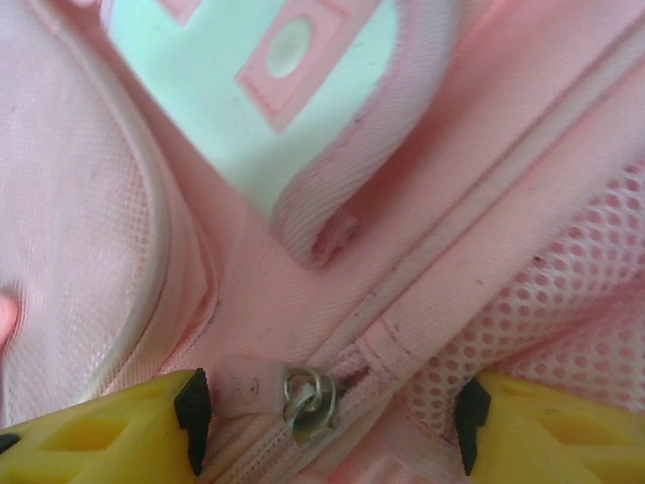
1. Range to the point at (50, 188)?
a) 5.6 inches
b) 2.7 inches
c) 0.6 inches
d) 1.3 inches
a)
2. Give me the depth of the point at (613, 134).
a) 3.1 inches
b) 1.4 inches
a)
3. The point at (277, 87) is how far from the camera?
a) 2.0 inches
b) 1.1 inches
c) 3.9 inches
c)
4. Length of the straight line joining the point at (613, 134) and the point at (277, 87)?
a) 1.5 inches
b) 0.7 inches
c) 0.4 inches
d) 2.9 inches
d)
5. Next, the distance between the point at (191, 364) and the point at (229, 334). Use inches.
0.6 inches
